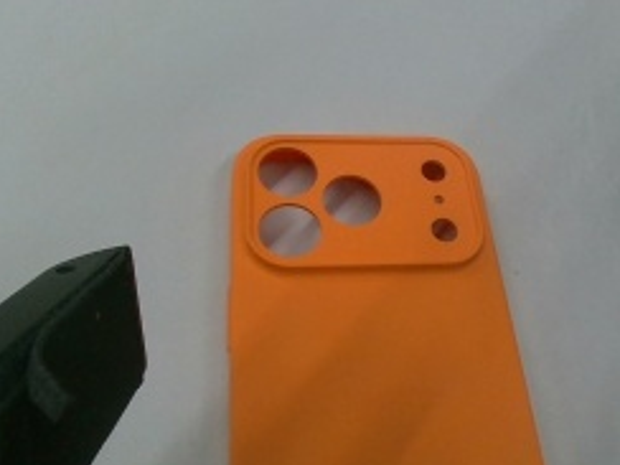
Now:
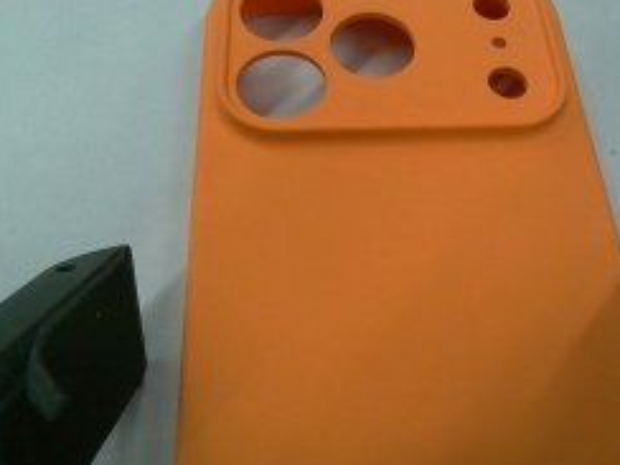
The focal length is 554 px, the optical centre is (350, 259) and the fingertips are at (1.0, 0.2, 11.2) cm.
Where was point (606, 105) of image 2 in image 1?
[512, 236]
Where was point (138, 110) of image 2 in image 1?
[177, 238]
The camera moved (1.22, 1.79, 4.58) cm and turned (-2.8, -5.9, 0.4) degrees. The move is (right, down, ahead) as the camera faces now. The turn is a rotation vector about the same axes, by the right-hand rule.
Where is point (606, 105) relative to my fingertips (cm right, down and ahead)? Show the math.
In image 1: (512, 236)
Lens distortion: small
Corrected for the turn = (512, 236) rotated by (2.8, 5.9, -0.4) degrees = (576, 206)
Parallax in y = 206 - 105 = 101 px
Pixels from centre = 206 - 259 = -53 px
Depth = (focal length · move down - pixels from centre · move ahead) / parallax = (554 · 1.79 - (-53) · 4.58) / 101 = (991.66 - (-242.74)) / 101 = 1234.4 / 101 = 12.2 cm
Right of the camera = (x - centre x) · depth / focal length = (606 - 350) · 12.2 / 554 = 5.6 cm
Down from the camera = (y - centre y) · depth / focal length = (105 - 259) · 12.2 / 554 = -3.4 cm
Offset = (right, down, depth) - fingertips = (5.6, -3.4, 12.2) - (1.0, 0.2, 11.2) = (4.6, -3.6, 1.0) cm
Between the fingers? no
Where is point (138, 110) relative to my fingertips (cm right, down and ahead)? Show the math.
In image 1: (177, 238)
Lens distortion: small
Corrected for the turn = (177, 238) rotated by (2.8, 5.9, -0.4) degrees = (237, 213)
Parallax in y = 213 - 110 = 103 px
Pixels from centre = 213 - 259 = -46 px
Depth = (focal length · move down - pixels from centre · move ahead) / parallax = (554 · 1.79 - (-46) · 4.58) / 103 = (991.66 - (-210.68)) / 103 = 1202.34 / 103 = 11.7 cm
Right of the camera = (x - centre x) · depth / focal length = (138 - 350) · 11.7 / 554 = -4.5 cm
Down from the camera = (y - centre y) · depth / focal length = (110 - 259) · 11.7 / 554 = -3.1 cm
Offset = (right, down, depth) - fingertips = (-4.5, -3.1, 11.7) - (1.0, 0.2, 11.2) = (-5.5, -3.3, 0.5) cm
Between the fingers? no
